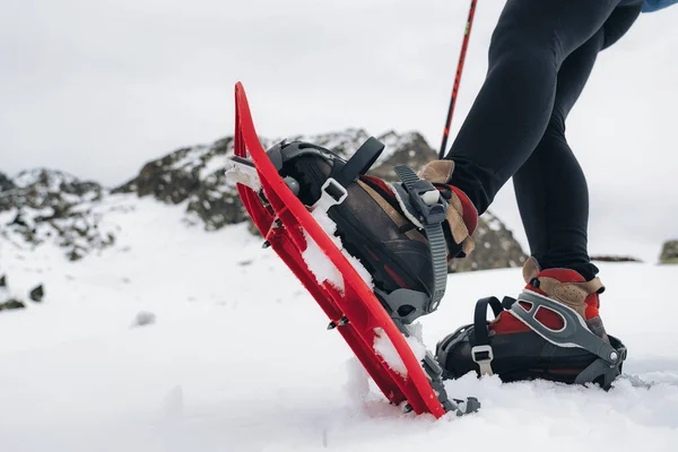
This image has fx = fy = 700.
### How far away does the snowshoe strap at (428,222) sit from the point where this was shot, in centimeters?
In this image, the depth of the snowshoe strap at (428,222) is roughly 92.8 cm.

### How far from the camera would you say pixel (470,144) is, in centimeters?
In camera coordinates, pixel (470,144) has a depth of 99.6 cm.

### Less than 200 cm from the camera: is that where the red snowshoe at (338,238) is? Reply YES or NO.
YES

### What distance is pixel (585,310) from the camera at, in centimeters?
The camera is separated from pixel (585,310) by 117.1 cm.

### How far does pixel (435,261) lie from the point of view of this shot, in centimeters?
Judging by eye, pixel (435,261) is 93.4 cm from the camera.

